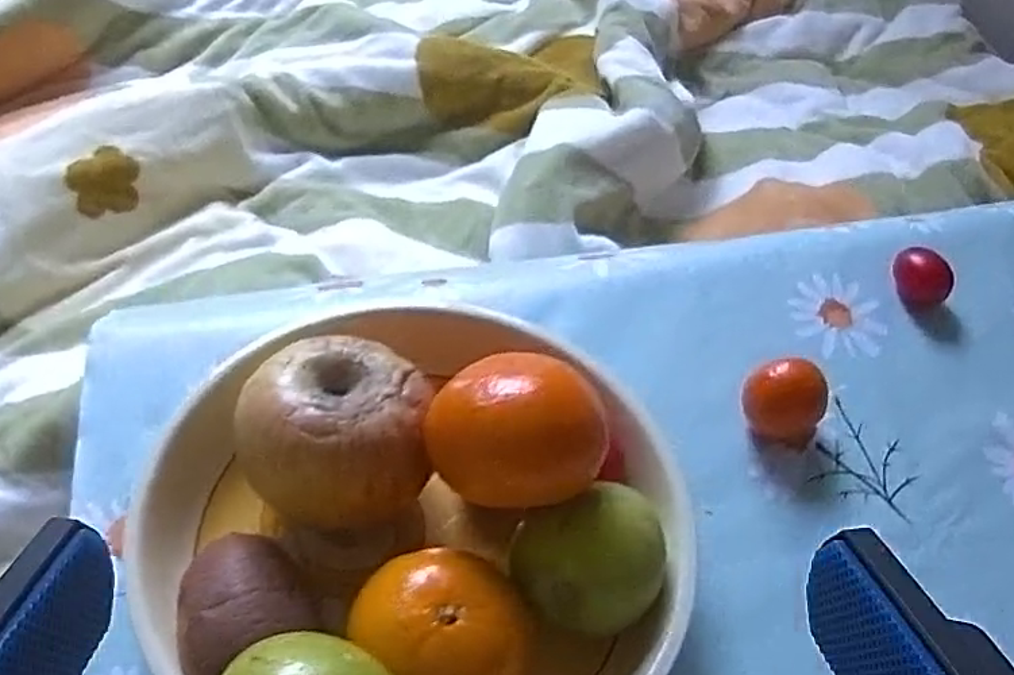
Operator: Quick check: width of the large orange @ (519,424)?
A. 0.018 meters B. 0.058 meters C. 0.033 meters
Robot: B
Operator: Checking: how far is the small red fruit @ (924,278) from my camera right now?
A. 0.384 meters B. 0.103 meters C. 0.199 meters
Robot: A
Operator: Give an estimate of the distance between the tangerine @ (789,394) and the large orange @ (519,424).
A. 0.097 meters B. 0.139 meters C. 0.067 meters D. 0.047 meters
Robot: B
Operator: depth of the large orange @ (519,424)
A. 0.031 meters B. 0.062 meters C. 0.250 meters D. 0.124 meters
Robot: C
